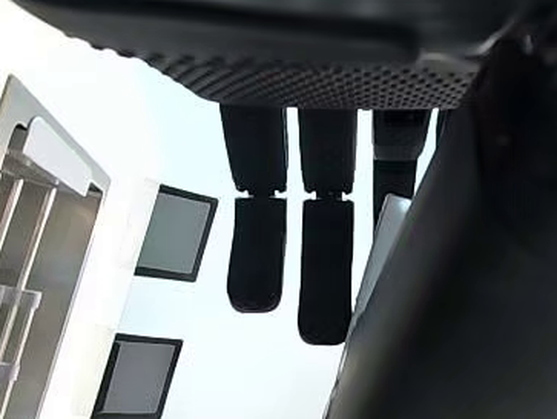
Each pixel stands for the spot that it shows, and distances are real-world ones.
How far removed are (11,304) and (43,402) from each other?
0.185 meters

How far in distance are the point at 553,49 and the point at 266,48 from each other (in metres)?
0.034

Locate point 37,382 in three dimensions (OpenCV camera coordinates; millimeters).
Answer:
(-307, 226, 646)

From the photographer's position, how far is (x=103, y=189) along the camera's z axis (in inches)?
26.68

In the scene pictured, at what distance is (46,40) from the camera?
1.227 feet

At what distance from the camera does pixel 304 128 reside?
0.129 metres

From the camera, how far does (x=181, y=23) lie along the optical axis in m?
0.057

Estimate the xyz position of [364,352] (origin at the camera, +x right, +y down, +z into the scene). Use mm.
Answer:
(12, 20, 62)

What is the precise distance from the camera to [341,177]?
13.5 cm

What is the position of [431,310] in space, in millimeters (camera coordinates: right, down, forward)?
(18, 12, 52)

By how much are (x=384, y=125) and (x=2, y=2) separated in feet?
0.882

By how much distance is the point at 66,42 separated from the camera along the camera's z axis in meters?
0.411

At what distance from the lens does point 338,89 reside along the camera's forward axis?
88mm

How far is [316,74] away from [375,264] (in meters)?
0.054

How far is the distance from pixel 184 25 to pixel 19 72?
1.100 ft

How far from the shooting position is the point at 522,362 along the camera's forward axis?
0.158 ft

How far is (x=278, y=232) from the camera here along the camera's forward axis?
14.2 cm
